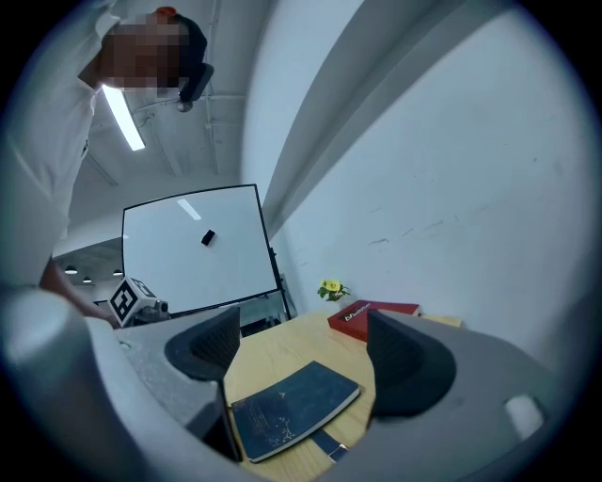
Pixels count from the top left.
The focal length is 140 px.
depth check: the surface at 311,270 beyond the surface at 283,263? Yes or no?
no

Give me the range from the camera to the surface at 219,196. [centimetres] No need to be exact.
around 102 cm

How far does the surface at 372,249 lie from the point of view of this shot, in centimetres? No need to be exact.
around 46 cm

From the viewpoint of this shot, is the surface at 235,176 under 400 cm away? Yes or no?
yes

